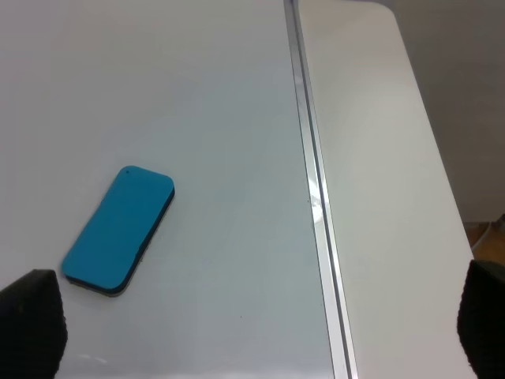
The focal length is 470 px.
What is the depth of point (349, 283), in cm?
37.9
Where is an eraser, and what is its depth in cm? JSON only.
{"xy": [119, 229], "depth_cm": 37.7}
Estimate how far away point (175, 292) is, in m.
0.364
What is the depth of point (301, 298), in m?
0.368
